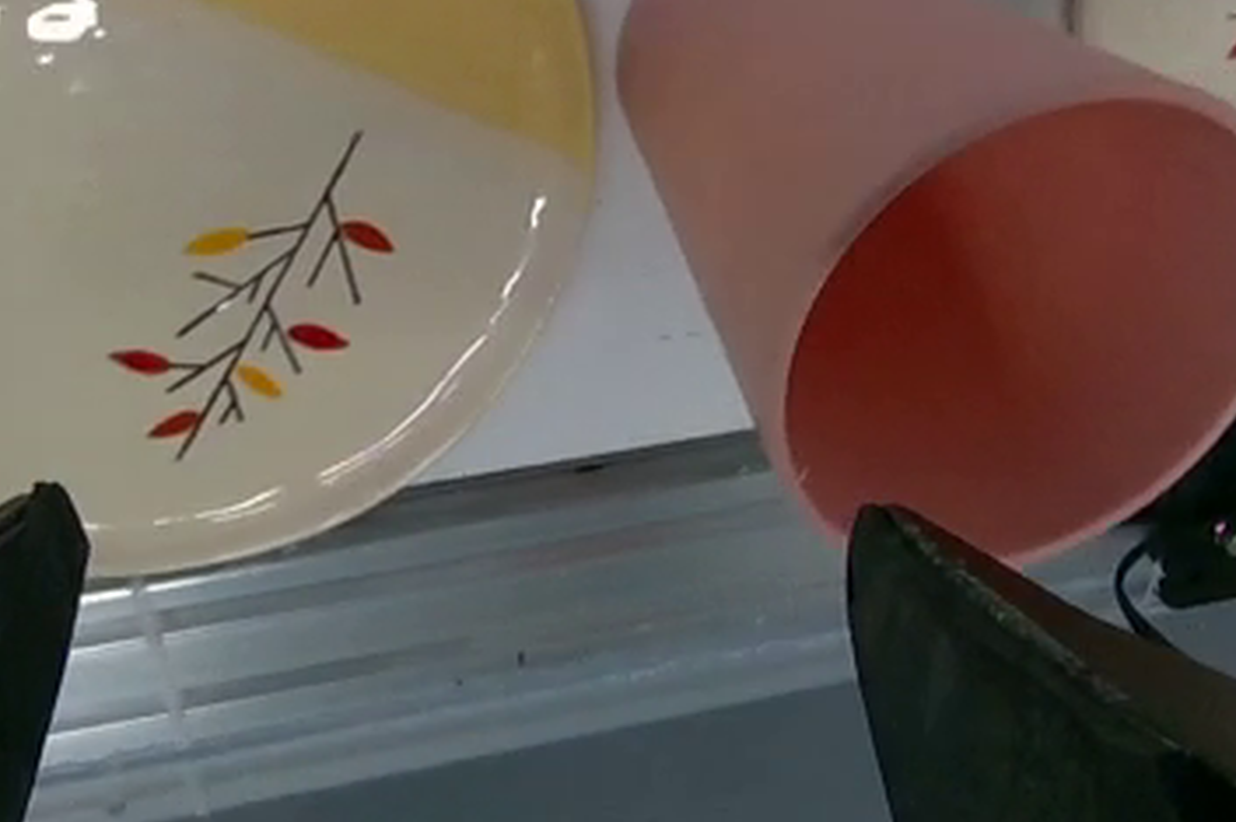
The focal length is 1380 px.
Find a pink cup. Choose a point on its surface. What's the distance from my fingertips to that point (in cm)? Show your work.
Where the fingertips would meet: pixel (458, 525), depth ≈ 14.9 cm
Pink cup: pixel (989, 250), depth ≈ 26.5 cm
Forward = object depth − fingertip depth = 26.5 − 14.9 = 11.6 cm
Right of the fingertips ≈ 9.8 cm
Down from the fingertips ≈ -3.9 cm
Distance = √(forward² + right² + down²) = √(11.6² + 9.8² + (-3.9)²) = 15.7 cm
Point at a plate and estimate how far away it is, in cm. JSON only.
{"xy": [54, 47], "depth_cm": 27.1}
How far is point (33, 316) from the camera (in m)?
0.301
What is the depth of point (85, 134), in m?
0.282
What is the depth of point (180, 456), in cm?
32.9
